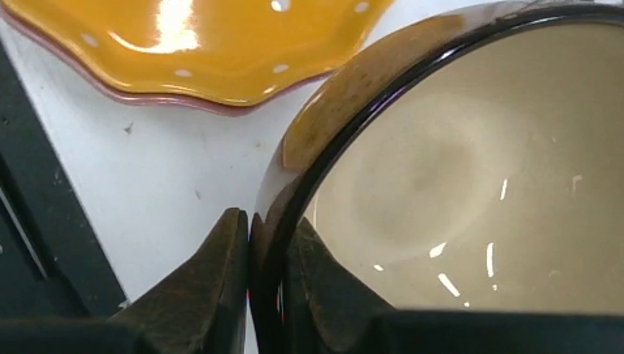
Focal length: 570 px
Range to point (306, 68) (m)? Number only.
0.241
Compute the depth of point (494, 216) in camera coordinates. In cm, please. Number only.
19.2
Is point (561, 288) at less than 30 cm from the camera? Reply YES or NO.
YES
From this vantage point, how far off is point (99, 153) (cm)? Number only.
28.3
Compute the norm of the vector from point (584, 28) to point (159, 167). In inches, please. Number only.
8.6
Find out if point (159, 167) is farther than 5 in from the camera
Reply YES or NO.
YES
